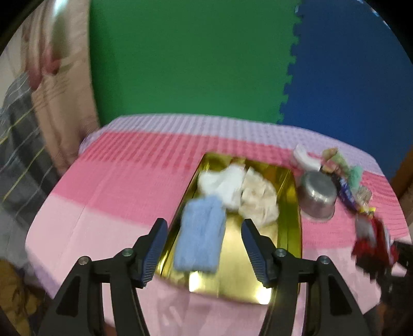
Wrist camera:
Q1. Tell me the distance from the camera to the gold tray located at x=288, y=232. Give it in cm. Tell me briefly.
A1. Approximately 21.7 cm.

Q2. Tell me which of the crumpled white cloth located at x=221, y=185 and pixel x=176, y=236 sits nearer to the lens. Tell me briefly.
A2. Pixel x=176, y=236, I think.

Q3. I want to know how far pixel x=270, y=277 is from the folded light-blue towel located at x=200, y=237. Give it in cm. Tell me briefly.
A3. Roughly 14.2 cm.

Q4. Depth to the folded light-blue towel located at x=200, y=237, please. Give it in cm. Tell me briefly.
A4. Depth: 19.5 cm.

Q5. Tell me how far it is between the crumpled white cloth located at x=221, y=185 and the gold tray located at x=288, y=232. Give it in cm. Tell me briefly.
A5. I'd say 13.9 cm.

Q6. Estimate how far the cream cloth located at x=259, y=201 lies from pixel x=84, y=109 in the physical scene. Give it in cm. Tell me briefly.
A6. 67.4 cm

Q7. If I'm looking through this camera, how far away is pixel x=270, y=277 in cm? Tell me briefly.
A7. It's roughly 6.1 cm from the lens.

